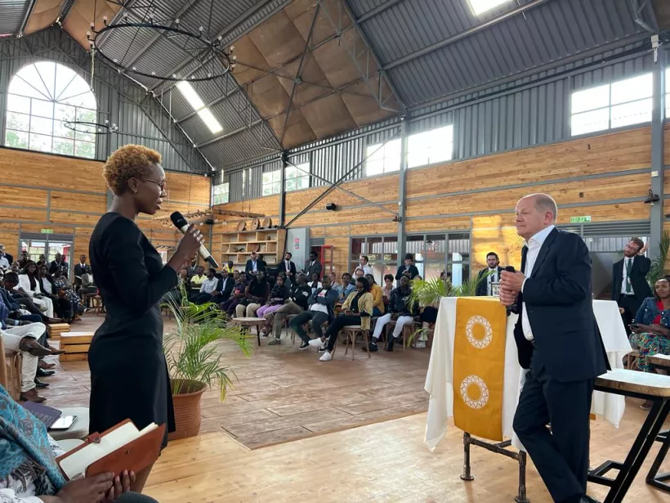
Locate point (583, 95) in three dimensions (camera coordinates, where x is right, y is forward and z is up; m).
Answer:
(4.10, 8.09, 2.57)

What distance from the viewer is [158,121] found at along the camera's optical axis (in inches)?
656

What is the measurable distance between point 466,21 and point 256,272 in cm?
656

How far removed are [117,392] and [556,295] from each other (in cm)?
163

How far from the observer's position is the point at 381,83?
35.7ft

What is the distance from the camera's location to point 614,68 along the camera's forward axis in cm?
771

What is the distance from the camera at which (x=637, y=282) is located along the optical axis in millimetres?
6277

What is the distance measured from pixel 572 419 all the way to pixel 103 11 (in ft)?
49.9

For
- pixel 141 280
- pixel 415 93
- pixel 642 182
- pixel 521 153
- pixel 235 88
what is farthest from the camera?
pixel 235 88

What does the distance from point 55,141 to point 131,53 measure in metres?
3.45

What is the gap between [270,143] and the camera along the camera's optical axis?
1469cm

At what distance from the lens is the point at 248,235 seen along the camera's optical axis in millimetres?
15773

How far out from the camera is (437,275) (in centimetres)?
1012

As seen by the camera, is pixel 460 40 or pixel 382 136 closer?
pixel 460 40

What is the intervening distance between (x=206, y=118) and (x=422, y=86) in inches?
316

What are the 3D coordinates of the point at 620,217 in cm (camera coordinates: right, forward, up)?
(435, 748, 52)

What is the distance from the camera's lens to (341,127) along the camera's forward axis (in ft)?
41.3

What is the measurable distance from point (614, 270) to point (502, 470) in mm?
4926

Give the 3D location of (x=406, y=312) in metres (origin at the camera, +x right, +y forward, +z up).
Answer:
(1.11, 7.61, -0.95)

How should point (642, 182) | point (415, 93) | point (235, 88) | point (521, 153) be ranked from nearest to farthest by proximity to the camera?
point (642, 182) → point (521, 153) → point (415, 93) → point (235, 88)

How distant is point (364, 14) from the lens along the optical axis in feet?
33.2

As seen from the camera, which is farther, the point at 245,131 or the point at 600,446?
the point at 245,131
